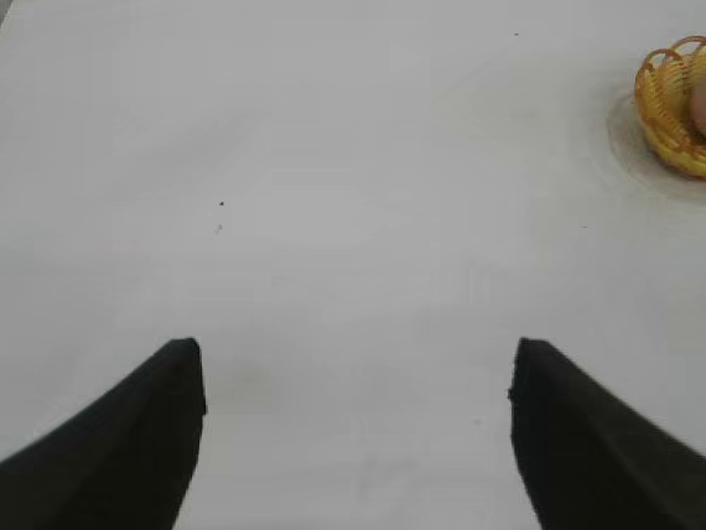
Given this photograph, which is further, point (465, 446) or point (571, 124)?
point (571, 124)

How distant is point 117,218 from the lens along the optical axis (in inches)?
16.82

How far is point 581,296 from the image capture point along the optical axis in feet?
1.29

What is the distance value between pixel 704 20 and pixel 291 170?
0.38m

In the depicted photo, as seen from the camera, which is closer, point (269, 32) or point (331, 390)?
point (331, 390)

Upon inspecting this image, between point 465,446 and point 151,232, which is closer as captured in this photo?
point 465,446

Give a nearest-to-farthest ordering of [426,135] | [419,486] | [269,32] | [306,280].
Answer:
[419,486]
[306,280]
[426,135]
[269,32]

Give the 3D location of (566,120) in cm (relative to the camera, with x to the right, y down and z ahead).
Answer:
(16.0, -10.8, 47.6)

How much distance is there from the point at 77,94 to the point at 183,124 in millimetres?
93

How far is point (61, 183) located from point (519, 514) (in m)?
0.36

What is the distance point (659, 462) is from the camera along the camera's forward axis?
8.1cm

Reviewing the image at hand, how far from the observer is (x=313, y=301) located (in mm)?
392

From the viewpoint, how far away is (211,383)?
4.51 inches

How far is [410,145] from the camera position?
0.46 metres

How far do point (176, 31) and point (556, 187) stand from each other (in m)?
0.34

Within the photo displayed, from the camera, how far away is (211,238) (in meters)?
0.42

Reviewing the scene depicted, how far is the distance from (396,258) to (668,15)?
1.143ft

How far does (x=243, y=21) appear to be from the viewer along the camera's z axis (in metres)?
0.54

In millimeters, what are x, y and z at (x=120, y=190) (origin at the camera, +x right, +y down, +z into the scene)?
(-159, -52, 440)

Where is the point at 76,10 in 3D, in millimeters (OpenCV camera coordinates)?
(-239, -220, 550)

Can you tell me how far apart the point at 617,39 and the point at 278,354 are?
389 millimetres

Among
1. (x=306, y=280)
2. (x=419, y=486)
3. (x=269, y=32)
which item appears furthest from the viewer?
(x=269, y=32)

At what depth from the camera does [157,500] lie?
94mm
